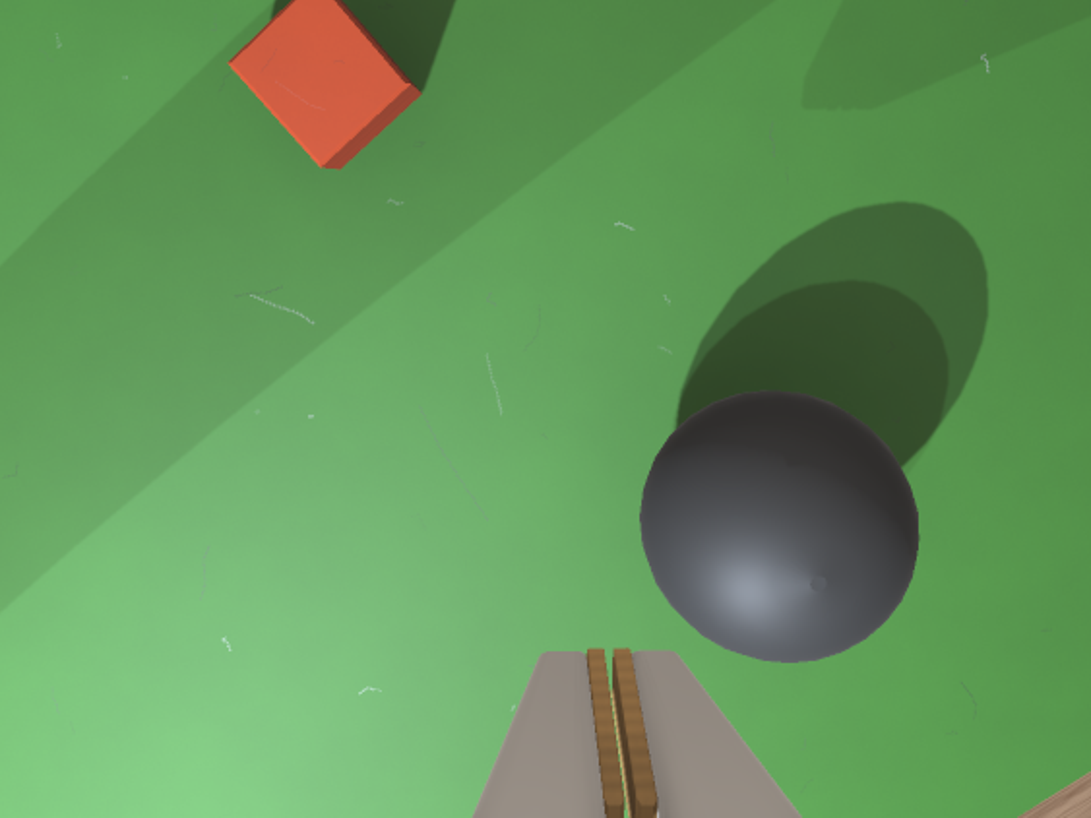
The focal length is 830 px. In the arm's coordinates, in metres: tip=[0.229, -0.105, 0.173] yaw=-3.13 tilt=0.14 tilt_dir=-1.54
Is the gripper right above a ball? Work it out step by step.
Ball: at (779, 526)
Spot straight below the gripper: (562, 401)
Offset right in the picture ≈ 0.044 m
Offset up in the picture ≈ -0.012 m
Picture right, in the arm's axes = (cos(yaw), sin(yaw)) = (cos(-3.13), sin(-3.13)) = (-1.000, -0.012)
Picture up, in the arm's axes = (-sin(yaw), cos(yaw)) = (0.012, -1.000)
Move = offset right × picture right + offset up × picture up = 0.044 × (-1.000, -0.012) + (-0.012) × (0.012, -1.000) = (-0.044, 0.011) m
Target = tip + move = (0.229, -0.105) + (-0.044, 0.011) = (0.185, -0.094) m
Distance to move = √((-0.044)² + 0.011²) = 0.045 m
Lined up (within 0.02 m)? 0.045 ≥ 0.02, so no
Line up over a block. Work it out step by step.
Block: at (324, 76)
Spot straight below the gripper: (562, 401)
Offset right in the picture ≈ -0.058 m
Offset up in the picture ≈ 0.088 m
Picture right, in the arm's axes = (cos(yaw), sin(yaw)) = (cos(-3.13), sin(-3.13)) = (-1.000, -0.012)
Picture up, in the arm's axes = (-sin(yaw), cos(yaw)) = (0.012, -1.000)
Move = offset right × picture right + offset up × picture up = -0.058 × (-1.000, -0.012) + 0.088 × (0.012, -1.000) = (0.059, -0.087) m
Target = tip + move = (0.229, -0.105) + (0.059, -0.087) = (0.288, -0.192) m
Distance to move = √(0.059² + (-0.087)²) = 0.105 m
Already lined up (within 0.02 m)? 0.105 ≥ 0.02, so no
